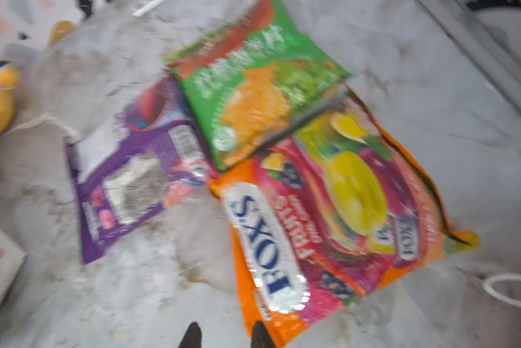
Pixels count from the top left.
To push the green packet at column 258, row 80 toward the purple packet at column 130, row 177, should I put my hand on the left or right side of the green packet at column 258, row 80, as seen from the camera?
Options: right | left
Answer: right
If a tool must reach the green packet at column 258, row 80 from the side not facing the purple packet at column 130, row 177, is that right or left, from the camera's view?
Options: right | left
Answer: right
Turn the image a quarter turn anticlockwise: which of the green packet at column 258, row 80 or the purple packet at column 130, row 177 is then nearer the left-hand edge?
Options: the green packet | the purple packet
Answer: the green packet
